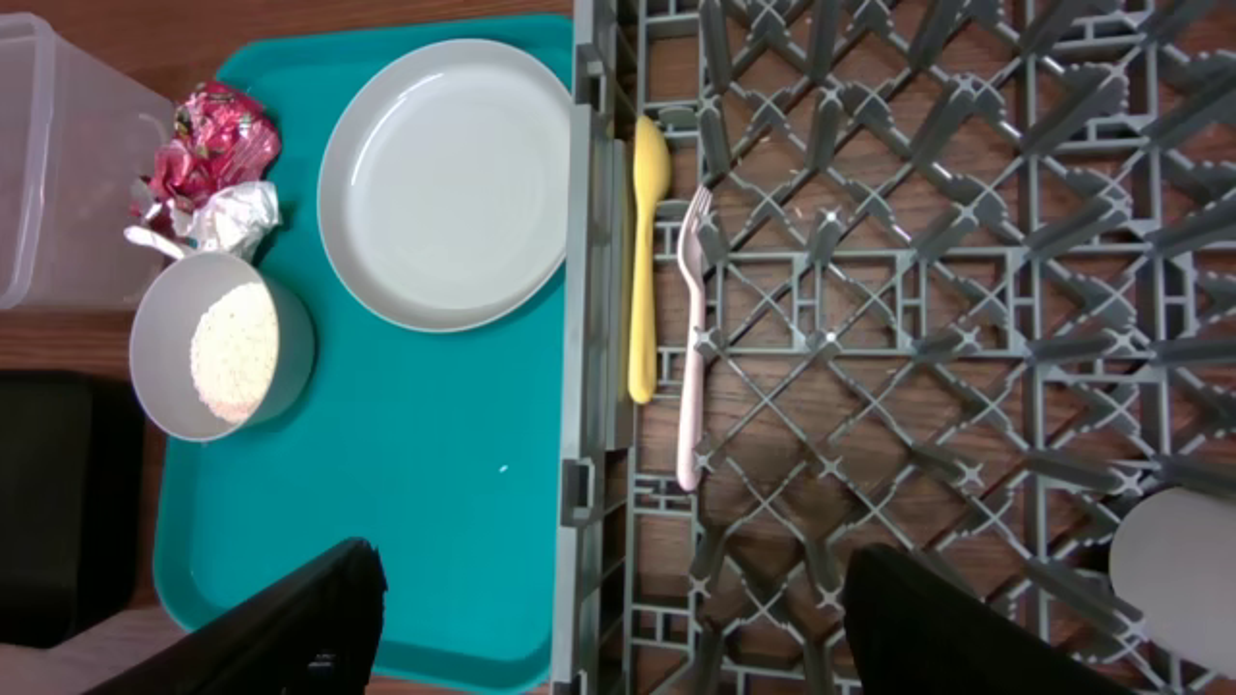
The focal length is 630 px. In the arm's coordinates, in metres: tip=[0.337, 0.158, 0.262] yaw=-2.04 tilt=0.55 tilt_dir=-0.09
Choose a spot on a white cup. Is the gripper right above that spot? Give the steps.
White cup: at (203, 277)
Where the gripper would land: (718, 443)
Offset right in the picture ≈ -0.339 m
Offset up in the picture ≈ 0.104 m
Picture right, in the arm's axes = (cos(yaw), sin(yaw)) = (cos(-2.04), sin(-2.04)) = (-0.452, -0.892)
Picture up, in the arm's axes = (-sin(yaw), cos(yaw)) = (0.892, -0.452)
Move = offset right × picture right + offset up × picture up = -0.339 × (-0.452, -0.892) + 0.104 × (0.892, -0.452) = (0.246, 0.255) m
Target = tip + move = (0.337, 0.158) + (0.246, 0.255) = (0.583, 0.413) m
Length of the move = √(0.246² + 0.255²) = 0.354 m
Lined up (within 0.02 m)? 0.354 ≥ 0.02, so no
